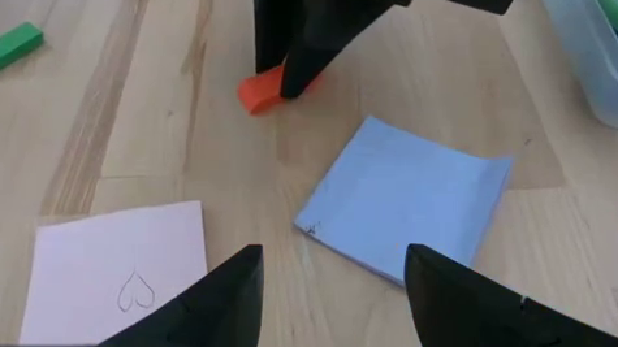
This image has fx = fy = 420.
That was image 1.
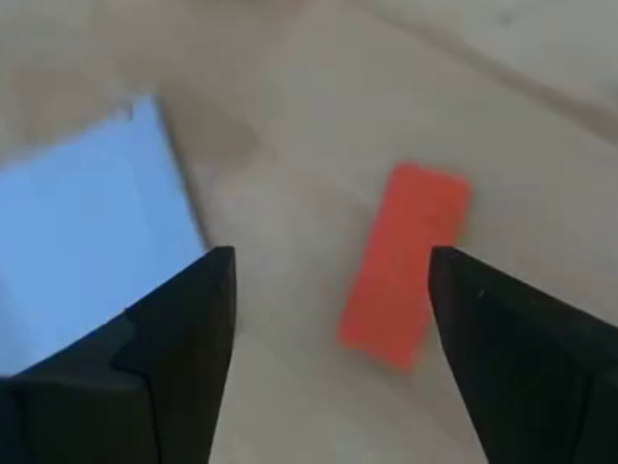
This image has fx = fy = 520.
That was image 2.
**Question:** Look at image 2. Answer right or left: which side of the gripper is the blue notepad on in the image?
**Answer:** left

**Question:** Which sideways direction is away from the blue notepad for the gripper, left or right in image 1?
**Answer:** left

